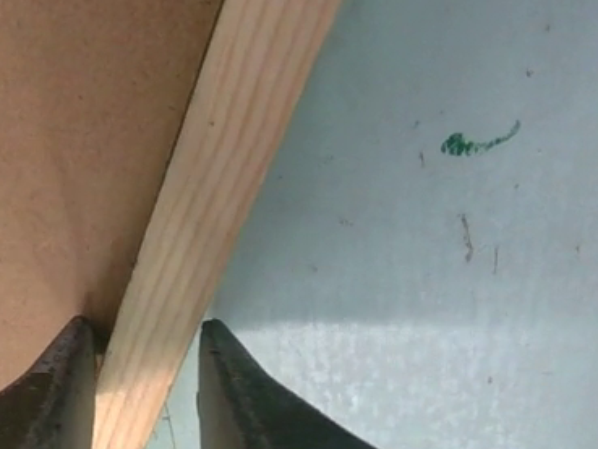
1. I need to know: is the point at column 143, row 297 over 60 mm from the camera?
yep
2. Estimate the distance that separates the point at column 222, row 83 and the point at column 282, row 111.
roughly 1.1 cm
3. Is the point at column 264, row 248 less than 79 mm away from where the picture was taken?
nope
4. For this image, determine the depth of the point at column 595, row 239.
roughly 13.3 cm
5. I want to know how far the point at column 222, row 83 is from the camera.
roughly 11.5 cm
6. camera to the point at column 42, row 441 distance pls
roughly 7.8 cm
